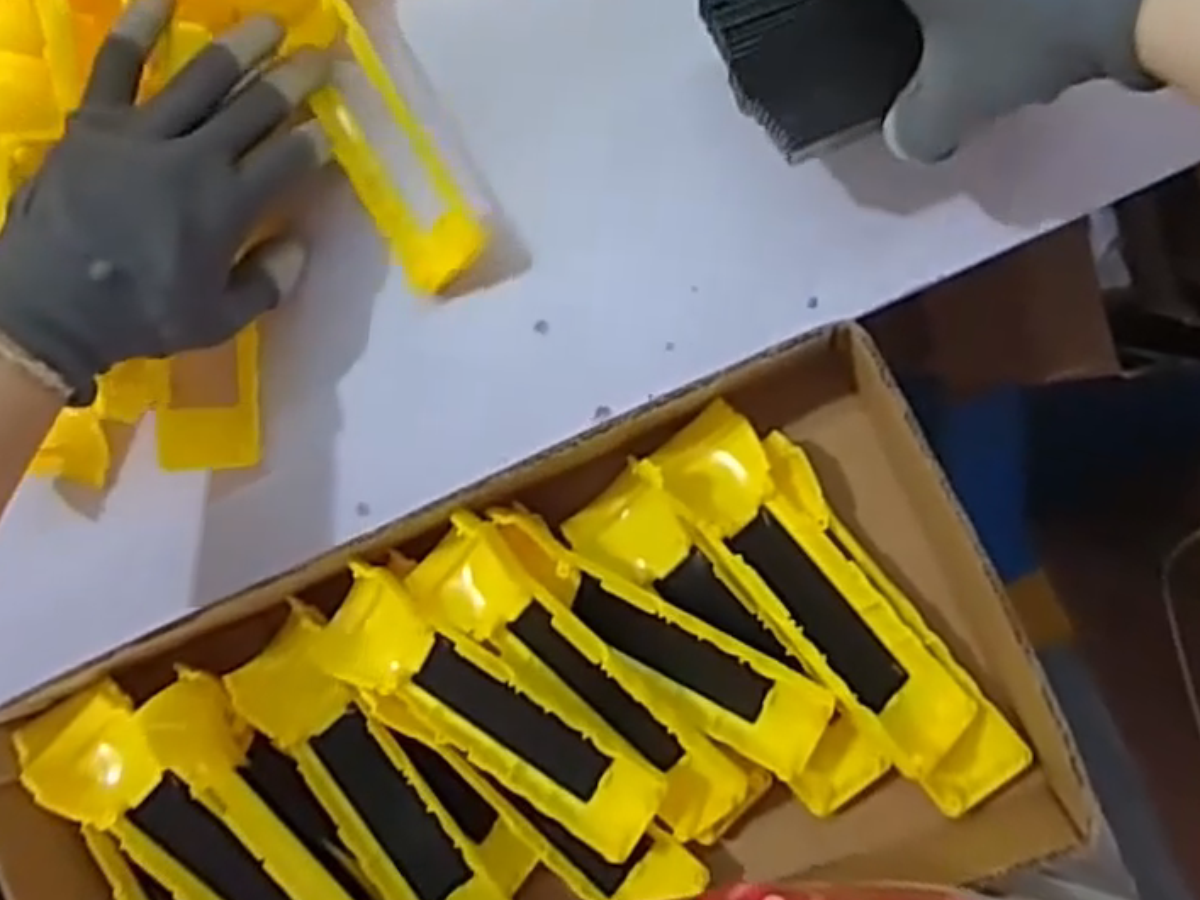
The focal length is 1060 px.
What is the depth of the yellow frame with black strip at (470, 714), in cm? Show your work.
Edge pixels: (341, 608), (645, 833)
True size ≈ 16.2 cm
Size in the image = √((645 − 341)² + (833 − 608)²) = 378 px
Distance from the camera = focal length × true size ÷ size in the image = 1060 × 16.2 ÷ 378 = 45.4 cm
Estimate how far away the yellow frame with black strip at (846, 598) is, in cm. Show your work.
Edge pixels: (693, 421), (984, 799)
True size ≈ 19.3 cm
Size in the image = √((984 − 693)² + (799 − 421)²) = 477 px
Distance from the camera = focal length × true size ÷ size in the image = 1060 × 19.3 ÷ 477 = 42.9 cm
